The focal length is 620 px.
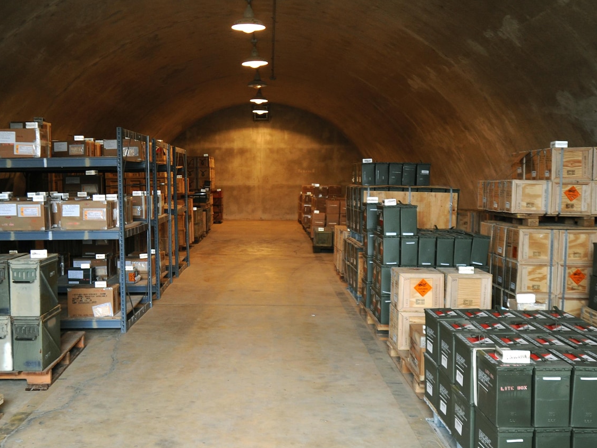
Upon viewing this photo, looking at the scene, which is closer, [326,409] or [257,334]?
[326,409]

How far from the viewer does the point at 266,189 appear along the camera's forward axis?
2772 centimetres

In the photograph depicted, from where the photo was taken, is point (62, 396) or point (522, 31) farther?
point (522, 31)

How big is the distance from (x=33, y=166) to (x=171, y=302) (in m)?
3.72

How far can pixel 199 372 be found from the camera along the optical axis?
688cm

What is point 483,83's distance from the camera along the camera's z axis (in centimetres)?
1134

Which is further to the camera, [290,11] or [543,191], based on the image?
[290,11]

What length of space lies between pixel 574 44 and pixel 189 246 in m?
10.8

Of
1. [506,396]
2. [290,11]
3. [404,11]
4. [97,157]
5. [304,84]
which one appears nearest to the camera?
[506,396]

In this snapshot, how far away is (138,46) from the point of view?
13.5 meters

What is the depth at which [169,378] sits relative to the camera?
666 cm

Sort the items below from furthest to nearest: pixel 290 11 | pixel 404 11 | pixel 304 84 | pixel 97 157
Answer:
pixel 304 84 > pixel 290 11 > pixel 404 11 > pixel 97 157

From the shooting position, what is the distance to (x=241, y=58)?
58.8 ft

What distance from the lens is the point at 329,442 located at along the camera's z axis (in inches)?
204

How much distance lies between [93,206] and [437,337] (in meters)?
4.76

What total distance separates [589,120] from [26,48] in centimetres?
895

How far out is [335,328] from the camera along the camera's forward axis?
901 centimetres

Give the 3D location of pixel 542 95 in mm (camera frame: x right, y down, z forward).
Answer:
(3761, -2007, 9973)

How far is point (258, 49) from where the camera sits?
53.2 feet

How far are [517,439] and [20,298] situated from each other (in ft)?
15.7

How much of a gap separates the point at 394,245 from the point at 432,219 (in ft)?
7.05

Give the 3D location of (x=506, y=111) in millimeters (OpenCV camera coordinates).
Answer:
(3733, -2031, 11516)

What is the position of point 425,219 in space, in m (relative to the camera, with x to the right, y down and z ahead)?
(2.01, -0.08, 10.12)
